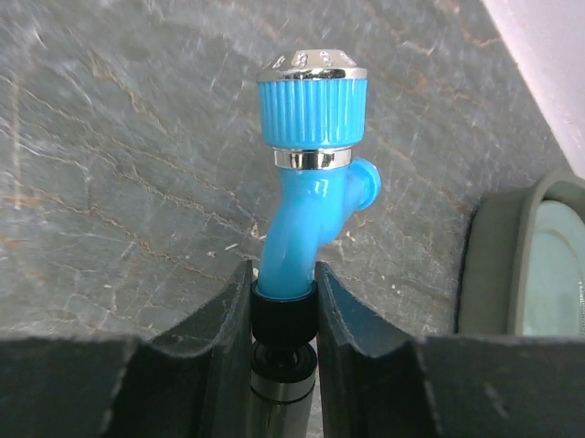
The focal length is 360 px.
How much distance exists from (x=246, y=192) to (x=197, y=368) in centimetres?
17.0

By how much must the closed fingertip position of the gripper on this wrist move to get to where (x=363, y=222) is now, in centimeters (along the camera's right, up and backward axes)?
(5.4, 1.9, -11.1)

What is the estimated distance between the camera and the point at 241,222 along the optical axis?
0.691 ft

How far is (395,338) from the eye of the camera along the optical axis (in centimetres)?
7.2

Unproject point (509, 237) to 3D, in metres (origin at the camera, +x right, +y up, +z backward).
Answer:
(0.170, -0.014, -0.276)

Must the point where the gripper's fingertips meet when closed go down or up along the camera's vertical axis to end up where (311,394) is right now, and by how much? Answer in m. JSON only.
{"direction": "down", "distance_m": 0.043}

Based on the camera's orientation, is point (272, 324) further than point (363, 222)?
No

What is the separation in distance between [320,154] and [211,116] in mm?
111

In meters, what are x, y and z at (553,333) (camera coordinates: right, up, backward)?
(0.264, -0.115, -0.356)

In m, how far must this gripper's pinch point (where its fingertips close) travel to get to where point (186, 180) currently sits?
0.08

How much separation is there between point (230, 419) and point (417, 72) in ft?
0.98

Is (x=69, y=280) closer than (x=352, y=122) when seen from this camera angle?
No

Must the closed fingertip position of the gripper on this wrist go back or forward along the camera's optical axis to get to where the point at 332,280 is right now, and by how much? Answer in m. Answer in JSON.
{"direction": "back", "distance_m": 0.031}

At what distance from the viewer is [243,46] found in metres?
0.21

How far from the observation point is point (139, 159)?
0.18 metres

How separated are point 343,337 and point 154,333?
141mm

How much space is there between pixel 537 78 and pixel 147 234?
1.470 feet

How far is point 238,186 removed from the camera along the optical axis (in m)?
0.21

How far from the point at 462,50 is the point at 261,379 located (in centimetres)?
34.1

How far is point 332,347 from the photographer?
7.9 centimetres

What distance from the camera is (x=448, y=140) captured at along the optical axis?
314mm

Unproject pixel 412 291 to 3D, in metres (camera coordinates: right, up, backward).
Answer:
(0.097, -0.057, -0.285)

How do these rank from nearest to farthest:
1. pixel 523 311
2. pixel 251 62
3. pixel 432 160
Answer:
pixel 251 62, pixel 523 311, pixel 432 160

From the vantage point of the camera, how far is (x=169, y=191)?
0.19m

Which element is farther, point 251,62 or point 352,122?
point 251,62

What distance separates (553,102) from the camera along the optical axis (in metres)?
0.42

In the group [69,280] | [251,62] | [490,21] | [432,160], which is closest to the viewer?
[69,280]
